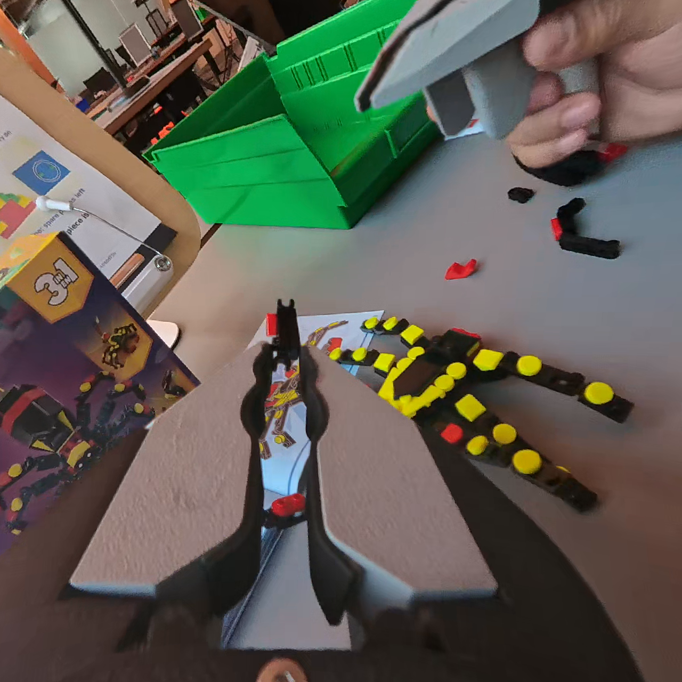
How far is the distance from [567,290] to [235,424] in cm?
19.8

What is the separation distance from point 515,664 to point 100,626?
2.19 inches

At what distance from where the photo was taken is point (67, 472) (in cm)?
19.9

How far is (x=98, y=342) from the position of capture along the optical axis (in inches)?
8.41

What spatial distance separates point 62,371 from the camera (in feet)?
0.646

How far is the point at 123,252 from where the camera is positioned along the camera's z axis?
1.021ft

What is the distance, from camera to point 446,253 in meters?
0.297

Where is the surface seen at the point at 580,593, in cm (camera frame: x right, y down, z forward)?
(3.5, 3.8, 6.5)

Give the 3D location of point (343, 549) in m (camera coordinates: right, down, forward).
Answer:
(0.000, 0.034, 0.067)

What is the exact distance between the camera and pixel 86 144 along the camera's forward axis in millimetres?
325

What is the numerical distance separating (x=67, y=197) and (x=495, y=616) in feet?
1.177

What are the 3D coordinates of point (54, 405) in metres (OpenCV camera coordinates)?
(-0.144, 0.032, 0.194)

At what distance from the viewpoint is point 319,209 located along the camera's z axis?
0.372 m

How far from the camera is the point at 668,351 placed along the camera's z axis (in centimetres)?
19.0

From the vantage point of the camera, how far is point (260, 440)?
0.754ft
